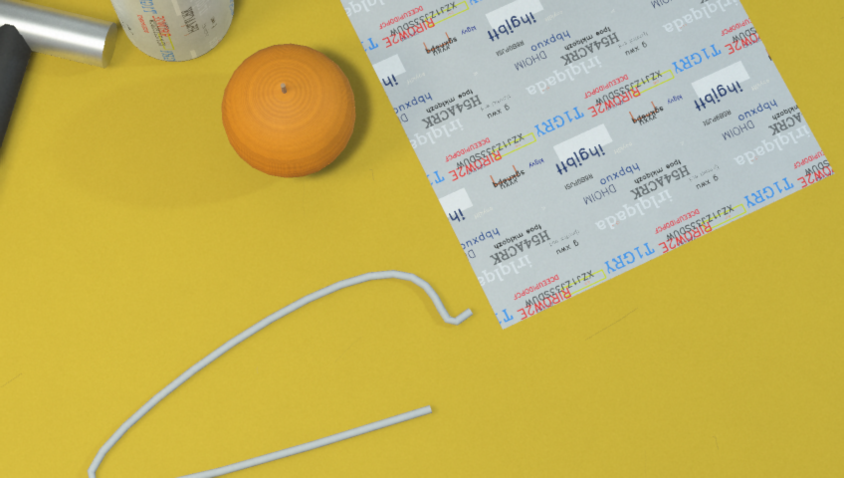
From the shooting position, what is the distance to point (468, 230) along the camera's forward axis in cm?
100.8

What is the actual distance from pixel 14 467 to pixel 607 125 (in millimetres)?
382

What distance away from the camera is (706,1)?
1.041 metres

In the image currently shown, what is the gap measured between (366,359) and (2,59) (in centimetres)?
26.6

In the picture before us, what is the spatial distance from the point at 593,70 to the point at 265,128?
0.660 feet

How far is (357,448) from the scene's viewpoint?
97.9cm

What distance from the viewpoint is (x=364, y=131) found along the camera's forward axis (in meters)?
1.022

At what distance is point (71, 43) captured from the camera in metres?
1.009

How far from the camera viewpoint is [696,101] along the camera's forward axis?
1.026 meters

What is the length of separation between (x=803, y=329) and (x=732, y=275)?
0.162ft

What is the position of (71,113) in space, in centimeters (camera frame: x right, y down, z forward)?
(-20.1, -7.2, 102.5)

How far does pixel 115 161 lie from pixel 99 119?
2.8 cm

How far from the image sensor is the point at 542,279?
1.001 metres

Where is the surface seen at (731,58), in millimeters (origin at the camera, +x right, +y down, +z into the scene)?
(179, -104, 1033)

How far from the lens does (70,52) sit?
1.012 metres

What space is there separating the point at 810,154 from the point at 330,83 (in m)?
0.278

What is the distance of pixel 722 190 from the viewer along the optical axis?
3.326ft

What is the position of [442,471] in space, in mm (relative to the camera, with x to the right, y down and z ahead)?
(11, 127, 976)
